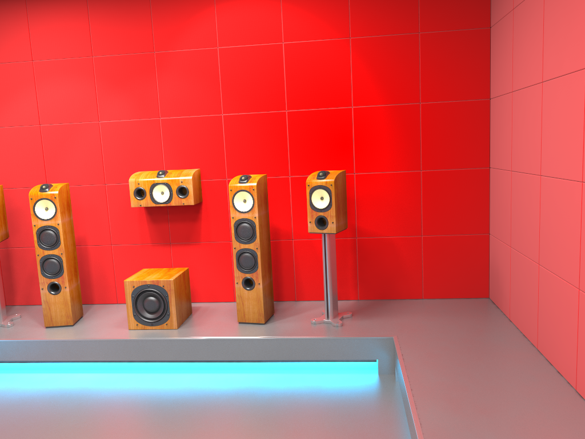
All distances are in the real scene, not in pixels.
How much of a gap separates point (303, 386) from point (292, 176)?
1.58 meters

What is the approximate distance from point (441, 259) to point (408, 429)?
1.59 metres

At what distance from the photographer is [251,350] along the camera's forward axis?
3328 millimetres

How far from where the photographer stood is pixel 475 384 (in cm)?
254

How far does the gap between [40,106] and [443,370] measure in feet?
11.7

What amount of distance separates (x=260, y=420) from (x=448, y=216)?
2059mm

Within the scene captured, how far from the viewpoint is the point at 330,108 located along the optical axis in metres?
3.82

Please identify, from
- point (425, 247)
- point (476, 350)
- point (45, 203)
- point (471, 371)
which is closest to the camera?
point (471, 371)

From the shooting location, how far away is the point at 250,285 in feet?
11.8

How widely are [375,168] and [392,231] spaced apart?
0.50 meters

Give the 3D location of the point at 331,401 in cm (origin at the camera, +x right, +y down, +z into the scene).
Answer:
(23, 106, 294)

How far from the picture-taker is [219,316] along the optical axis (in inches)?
149

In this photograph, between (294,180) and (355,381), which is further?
(294,180)

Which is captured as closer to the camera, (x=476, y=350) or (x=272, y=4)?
(x=476, y=350)

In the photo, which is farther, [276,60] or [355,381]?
[276,60]

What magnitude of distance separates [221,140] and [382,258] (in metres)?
1.55

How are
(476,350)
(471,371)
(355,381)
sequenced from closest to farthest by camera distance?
(471,371)
(476,350)
(355,381)

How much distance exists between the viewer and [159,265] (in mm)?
4148

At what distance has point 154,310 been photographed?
3548 millimetres

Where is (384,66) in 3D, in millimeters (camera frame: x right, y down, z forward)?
(681, -1128, 3740)

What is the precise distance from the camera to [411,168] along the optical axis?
12.5 feet

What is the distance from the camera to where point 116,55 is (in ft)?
12.9

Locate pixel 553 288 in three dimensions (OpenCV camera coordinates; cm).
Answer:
(137, 36, 266)
